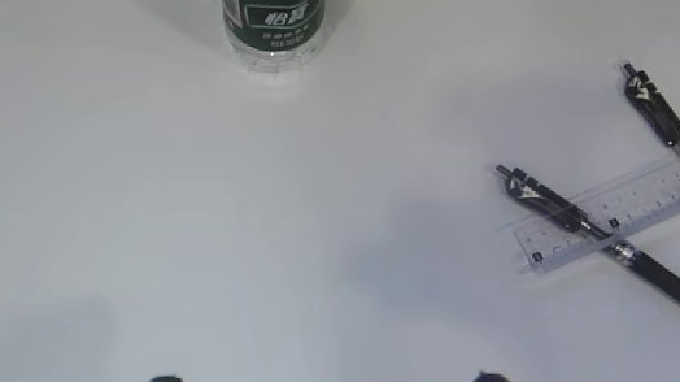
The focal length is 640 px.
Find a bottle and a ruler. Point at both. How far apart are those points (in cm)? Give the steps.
Bottle: at (271, 0), depth ≈ 32.6 cm
Ruler: at (641, 199), depth ≈ 38.3 cm
Offset in the image plane ≈ 23.7 cm
Depth offset = 38.3 - 32.6 = 5.7 cm
Distance = sqrt(offset in the image plane^2 + depth offset^2) = sqrt(23.7^2 + 5.7^2) = 24.4 cm
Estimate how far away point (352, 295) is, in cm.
36.0
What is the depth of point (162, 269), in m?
0.359
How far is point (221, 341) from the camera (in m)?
0.350
